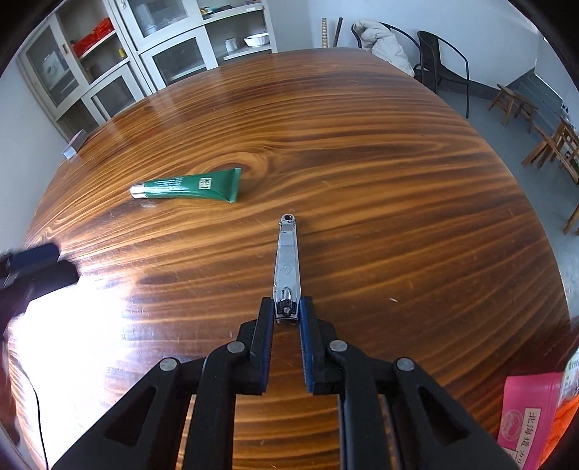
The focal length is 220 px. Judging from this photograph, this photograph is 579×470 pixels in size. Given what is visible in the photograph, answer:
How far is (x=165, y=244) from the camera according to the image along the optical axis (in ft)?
0.551

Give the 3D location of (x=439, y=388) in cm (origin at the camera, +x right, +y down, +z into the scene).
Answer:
(5.1, 4.7, 4.9)

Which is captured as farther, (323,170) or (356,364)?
(323,170)

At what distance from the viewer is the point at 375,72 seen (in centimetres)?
28.1

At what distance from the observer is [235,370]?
6.9 centimetres

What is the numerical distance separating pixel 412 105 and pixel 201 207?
29.5 cm

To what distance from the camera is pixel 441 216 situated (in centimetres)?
14.4

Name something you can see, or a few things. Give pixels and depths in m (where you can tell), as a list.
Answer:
- small pink-grey box [74, 144]
- silver nail clipper [286, 260]: 0.133 m
- pink container [524, 415]

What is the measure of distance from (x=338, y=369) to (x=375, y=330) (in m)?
0.060

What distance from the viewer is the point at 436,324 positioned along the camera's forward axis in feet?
0.365

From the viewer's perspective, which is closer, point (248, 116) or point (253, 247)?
point (253, 247)

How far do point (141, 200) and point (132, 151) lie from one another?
0.142 m

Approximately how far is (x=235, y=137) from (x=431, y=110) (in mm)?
268

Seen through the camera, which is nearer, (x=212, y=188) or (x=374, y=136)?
(x=212, y=188)

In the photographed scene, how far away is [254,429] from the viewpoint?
0.326 feet

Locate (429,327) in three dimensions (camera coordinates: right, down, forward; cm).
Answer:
(9.1, 5.0, 11.2)

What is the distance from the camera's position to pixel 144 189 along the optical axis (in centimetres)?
18.2

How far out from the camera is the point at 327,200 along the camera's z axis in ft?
0.536
